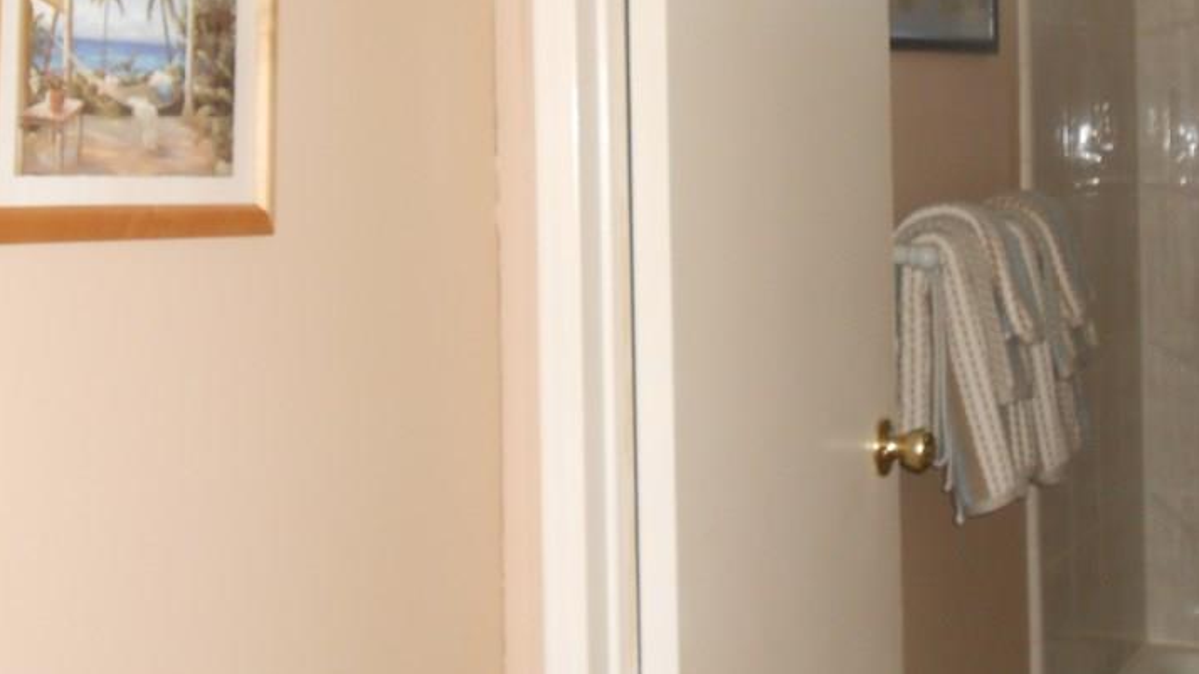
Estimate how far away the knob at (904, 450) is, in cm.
219.7
